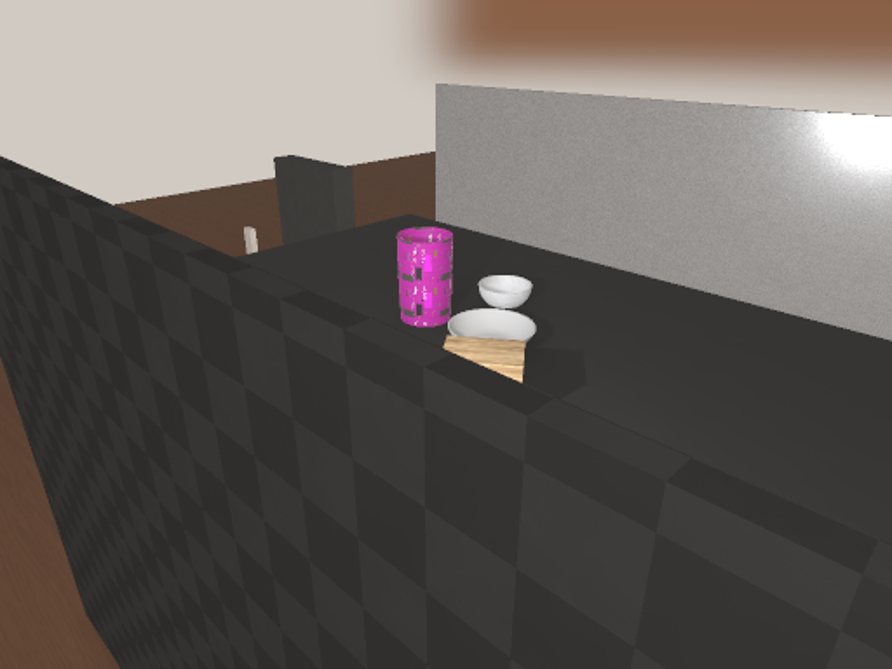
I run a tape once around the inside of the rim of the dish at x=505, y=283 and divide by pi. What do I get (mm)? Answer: 93
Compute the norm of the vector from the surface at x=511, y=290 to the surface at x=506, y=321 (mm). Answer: 170
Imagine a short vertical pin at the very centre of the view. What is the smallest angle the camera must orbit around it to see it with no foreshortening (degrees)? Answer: 25
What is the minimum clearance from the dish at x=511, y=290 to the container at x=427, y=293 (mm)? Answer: 68
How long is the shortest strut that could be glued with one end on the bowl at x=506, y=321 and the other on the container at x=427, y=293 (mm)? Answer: 38
